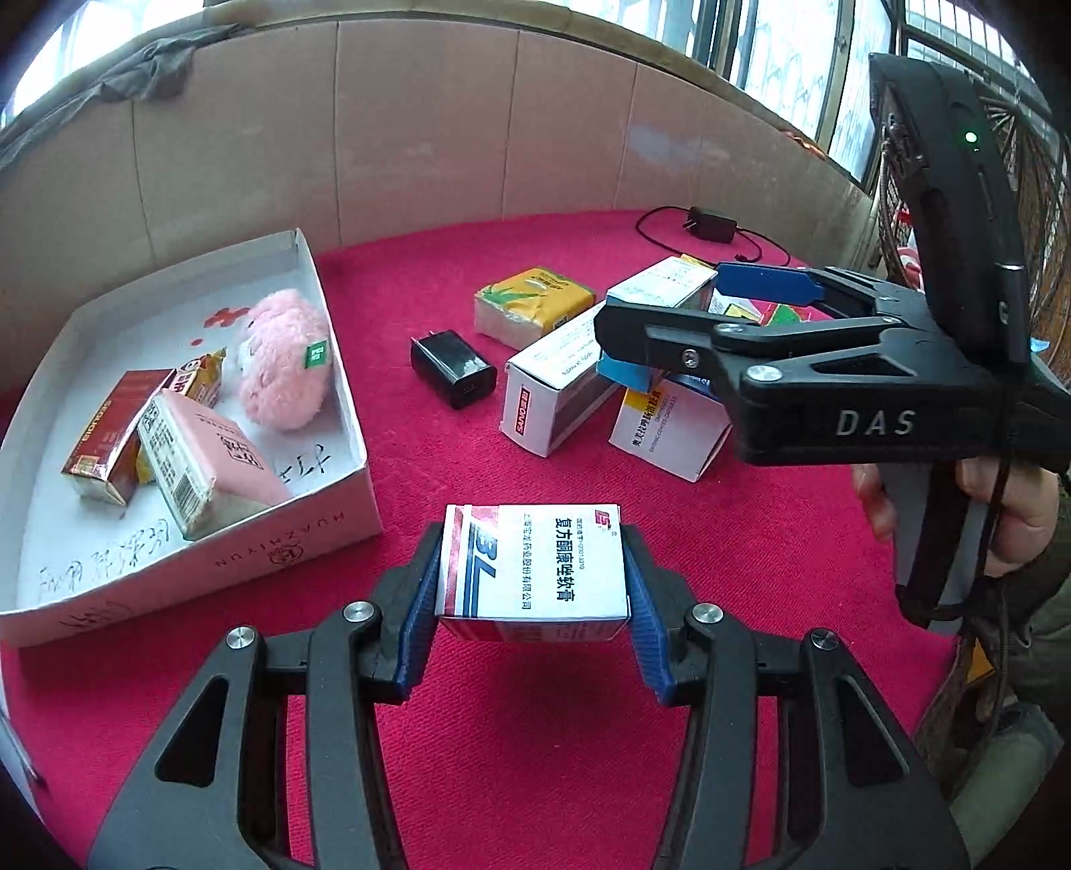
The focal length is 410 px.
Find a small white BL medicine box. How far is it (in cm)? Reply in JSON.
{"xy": [522, 572], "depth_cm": 10.0}
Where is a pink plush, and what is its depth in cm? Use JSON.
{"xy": [280, 394], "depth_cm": 15.6}
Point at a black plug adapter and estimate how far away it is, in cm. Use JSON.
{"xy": [704, 225], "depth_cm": 49.1}
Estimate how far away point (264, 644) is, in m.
0.07
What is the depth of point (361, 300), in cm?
28.6
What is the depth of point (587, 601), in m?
0.10
